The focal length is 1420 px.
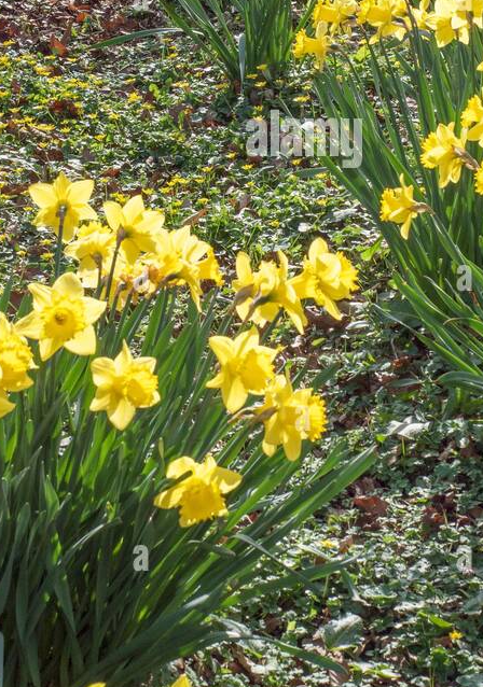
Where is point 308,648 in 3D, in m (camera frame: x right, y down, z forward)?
(0.11, 0.49, 2.35)

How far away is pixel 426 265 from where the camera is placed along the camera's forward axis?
293 cm

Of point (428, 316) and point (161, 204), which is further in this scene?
point (161, 204)

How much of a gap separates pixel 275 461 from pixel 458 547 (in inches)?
23.8

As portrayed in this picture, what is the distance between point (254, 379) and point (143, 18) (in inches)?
134

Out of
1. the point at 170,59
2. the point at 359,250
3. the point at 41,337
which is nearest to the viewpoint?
the point at 41,337

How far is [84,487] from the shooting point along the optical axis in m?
1.96

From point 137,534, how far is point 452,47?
1.79m

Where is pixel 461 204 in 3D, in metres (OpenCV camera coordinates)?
(0.45, -0.28, 2.87)

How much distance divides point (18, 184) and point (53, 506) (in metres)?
2.20

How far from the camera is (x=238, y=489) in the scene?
2.11 m

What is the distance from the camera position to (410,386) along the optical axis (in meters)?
2.99

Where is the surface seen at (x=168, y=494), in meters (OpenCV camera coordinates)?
(-0.09, 0.19, 1.81)

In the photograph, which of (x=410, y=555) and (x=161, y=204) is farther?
(x=161, y=204)

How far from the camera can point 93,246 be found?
198 cm

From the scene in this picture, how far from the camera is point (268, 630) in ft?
7.88

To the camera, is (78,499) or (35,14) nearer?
(78,499)

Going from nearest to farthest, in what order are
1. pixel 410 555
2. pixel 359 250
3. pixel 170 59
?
1. pixel 410 555
2. pixel 359 250
3. pixel 170 59

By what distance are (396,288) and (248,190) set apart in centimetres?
86

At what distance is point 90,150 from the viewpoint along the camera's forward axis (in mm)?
4135

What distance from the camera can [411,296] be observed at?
8.88 ft

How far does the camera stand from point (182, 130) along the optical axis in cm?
419

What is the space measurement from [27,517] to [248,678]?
634 millimetres
